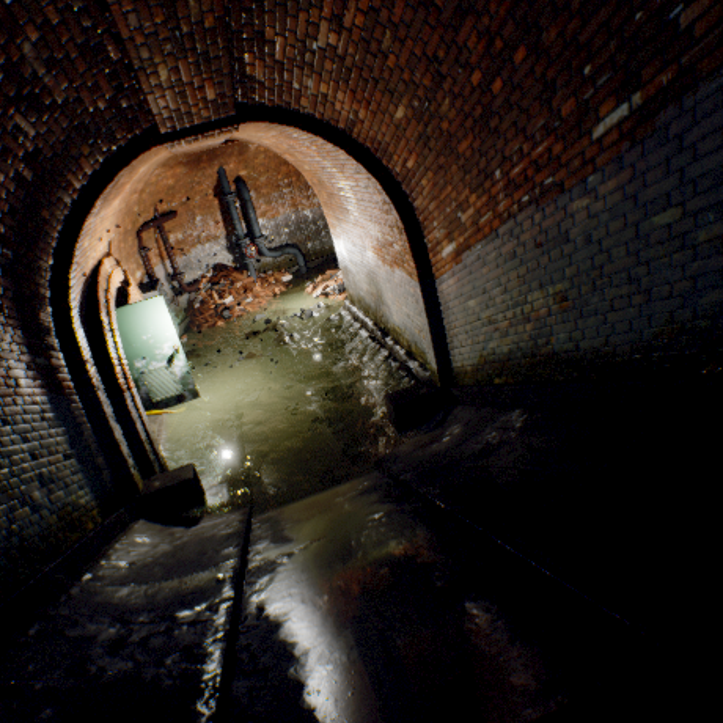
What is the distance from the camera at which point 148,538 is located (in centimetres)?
539

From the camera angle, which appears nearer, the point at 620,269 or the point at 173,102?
the point at 620,269

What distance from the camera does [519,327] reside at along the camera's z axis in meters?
5.00

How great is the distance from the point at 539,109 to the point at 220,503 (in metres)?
6.02

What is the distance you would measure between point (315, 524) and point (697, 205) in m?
4.03

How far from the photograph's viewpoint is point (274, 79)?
4652 millimetres

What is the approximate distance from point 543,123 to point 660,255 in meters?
1.23

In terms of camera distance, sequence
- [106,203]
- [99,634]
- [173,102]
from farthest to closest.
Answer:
[106,203]
[173,102]
[99,634]

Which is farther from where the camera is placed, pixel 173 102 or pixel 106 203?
pixel 106 203

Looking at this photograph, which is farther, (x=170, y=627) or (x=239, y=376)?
(x=239, y=376)

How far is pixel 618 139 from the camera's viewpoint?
3.08 m

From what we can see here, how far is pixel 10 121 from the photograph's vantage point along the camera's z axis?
3450 millimetres

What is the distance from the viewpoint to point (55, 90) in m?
3.59

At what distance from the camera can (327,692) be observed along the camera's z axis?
2408 mm

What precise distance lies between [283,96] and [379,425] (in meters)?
4.88

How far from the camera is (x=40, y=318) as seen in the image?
489 cm

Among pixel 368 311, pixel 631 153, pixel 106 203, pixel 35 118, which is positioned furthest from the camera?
pixel 368 311

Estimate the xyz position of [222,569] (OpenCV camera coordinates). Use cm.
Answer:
(-116, 170, 420)

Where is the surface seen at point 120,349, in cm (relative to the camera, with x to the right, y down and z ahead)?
(-336, -17, 671)

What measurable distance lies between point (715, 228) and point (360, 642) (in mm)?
2835

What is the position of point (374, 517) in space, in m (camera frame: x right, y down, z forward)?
(0.10, 1.39, 4.70)

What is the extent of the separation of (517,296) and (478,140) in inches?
57.2

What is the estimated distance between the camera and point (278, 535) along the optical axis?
5.12 m
